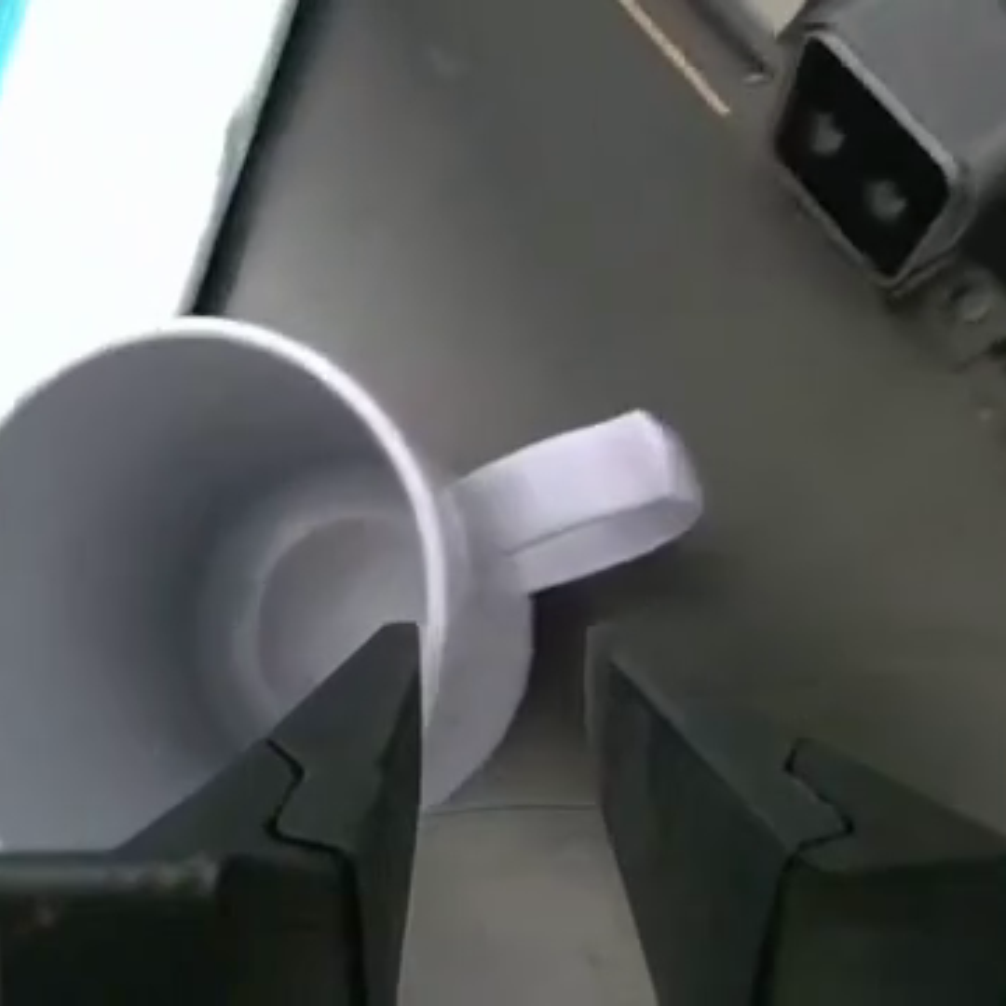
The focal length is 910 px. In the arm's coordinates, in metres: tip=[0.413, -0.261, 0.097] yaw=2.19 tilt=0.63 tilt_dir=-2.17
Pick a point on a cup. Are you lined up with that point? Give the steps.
Cup: at (202, 518)
Spot straight below the gripper: (581, 698)
Offset right in the image ≈ -0.074 m
Offset up in the image ≈ 0.037 m
Image right, in the arm's axes = (cos(yaw), sin(yaw)) = (cos(2.19), sin(2.19)) = (-0.580, 0.814)
Image up, in the arm's axes = (-sin(yaw), cos(yaw)) = (-0.814, -0.580)
Move = offset right · image right + offset up · image up = -0.074 · (-0.580, 0.814) + 0.037 · (-0.814, -0.580) = (0.013, -0.082) m
Goal = tip + move = (0.413, -0.261) + (0.013, -0.082) = (0.426, -0.343) m
Length of the move = √(0.013² + (-0.082)²) = 0.083 m
Lined up (within 0.02 m)? 0.083 ≥ 0.02, so no
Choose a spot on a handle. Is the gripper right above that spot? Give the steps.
Handle: at (588, 498)
Spot straight below the gripper: (581, 698)
Offset right in the image ≈ 0.010 m
Offset up in the image ≈ 0.024 m
Image right, in the arm's axes = (cos(yaw), sin(yaw)) = (cos(2.19), sin(2.19)) = (-0.580, 0.814)
Image up, in the arm's axes = (-sin(yaw), cos(yaw)) = (-0.814, -0.580)
Move = offset right · image right + offset up · image up = 0.010 · (-0.580, 0.814) + 0.024 · (-0.814, -0.580) = (-0.025, -0.006) m
Goal = tip + move = (0.413, -0.261) + (-0.025, -0.006) = (0.388, -0.267) m
Length of the move = √((-0.025)² + (-0.006)²) = 0.026 m
Lined up (within 0.02 m)? 0.026 ≥ 0.02, so no
